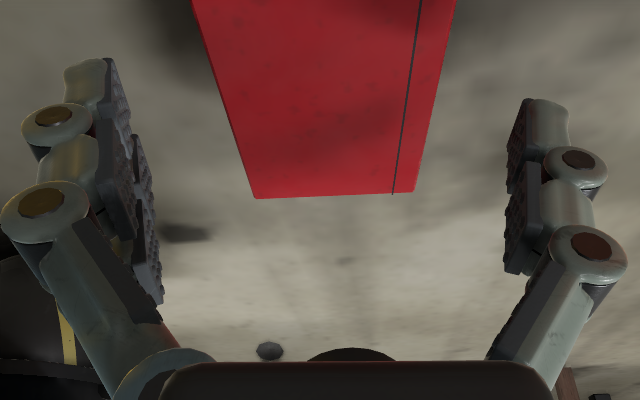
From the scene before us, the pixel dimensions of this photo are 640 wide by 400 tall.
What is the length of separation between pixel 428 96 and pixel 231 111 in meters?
0.084

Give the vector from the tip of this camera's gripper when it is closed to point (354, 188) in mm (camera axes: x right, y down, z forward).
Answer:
(17, 18, 104)

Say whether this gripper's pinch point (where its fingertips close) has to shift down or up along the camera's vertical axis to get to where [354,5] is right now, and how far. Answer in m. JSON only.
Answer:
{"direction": "up", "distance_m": 0.041}

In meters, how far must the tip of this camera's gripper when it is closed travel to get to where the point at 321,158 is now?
0.081

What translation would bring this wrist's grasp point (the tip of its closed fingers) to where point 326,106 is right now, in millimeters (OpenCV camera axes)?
(1, -16, 50)

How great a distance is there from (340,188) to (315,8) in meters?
0.111

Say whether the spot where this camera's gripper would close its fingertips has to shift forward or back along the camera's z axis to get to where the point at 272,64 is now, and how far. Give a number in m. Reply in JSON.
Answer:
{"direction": "forward", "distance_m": 0.031}

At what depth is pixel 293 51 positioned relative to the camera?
0.555 ft

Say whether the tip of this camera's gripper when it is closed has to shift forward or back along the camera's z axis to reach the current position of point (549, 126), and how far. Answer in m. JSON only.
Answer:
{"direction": "back", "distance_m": 0.018}

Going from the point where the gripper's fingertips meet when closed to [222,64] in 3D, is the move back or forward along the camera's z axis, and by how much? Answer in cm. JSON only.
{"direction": "forward", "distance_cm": 3.0}

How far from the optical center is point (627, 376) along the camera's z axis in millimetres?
1092

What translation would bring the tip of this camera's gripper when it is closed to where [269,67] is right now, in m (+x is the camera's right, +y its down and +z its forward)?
(-0.021, -0.027, 0.032)

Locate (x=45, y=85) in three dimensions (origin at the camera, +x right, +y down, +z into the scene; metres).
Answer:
(-0.169, -0.071, 0.280)

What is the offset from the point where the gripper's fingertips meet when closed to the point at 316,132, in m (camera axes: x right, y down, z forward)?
(-0.003, -0.007, 0.064)

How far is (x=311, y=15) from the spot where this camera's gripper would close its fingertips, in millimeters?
41

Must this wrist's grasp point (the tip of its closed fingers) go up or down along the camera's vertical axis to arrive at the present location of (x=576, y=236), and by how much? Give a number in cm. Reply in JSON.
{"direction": "down", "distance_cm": 3.2}

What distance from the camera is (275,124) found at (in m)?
0.203

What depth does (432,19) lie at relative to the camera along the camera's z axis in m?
0.159

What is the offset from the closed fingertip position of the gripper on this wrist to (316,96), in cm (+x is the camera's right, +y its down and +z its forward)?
(-0.3, -1.9, 4.5)
